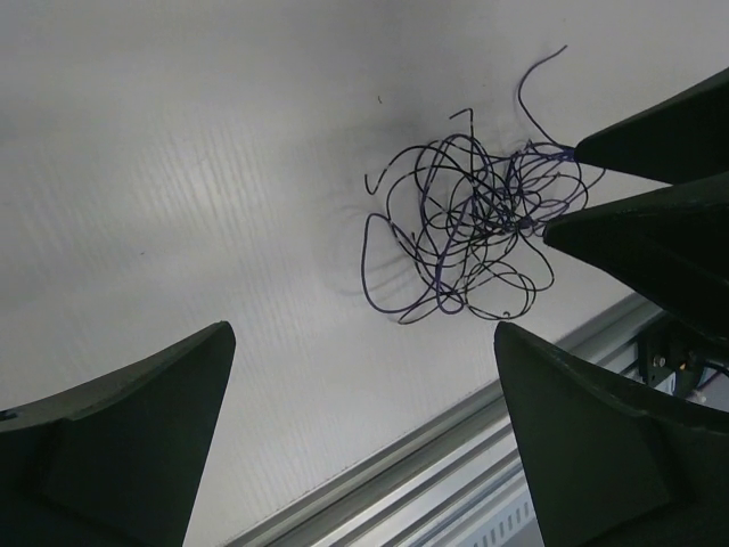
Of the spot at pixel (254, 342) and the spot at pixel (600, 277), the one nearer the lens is the spot at pixel (254, 342).
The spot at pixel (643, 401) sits 7.8 cm from the camera.
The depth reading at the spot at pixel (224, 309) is 25.0 cm.
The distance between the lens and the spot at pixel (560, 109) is 34.1 cm.
